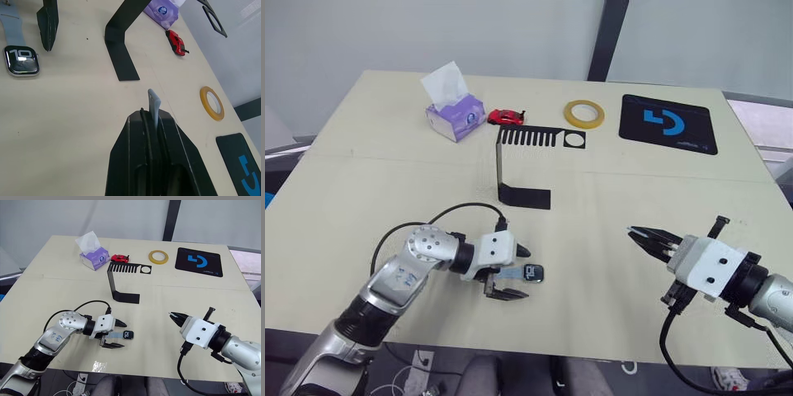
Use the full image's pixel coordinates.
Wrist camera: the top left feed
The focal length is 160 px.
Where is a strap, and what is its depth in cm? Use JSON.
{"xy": [154, 106], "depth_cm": 7.3}
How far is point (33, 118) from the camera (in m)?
0.185
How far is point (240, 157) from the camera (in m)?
0.452
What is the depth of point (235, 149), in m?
0.452
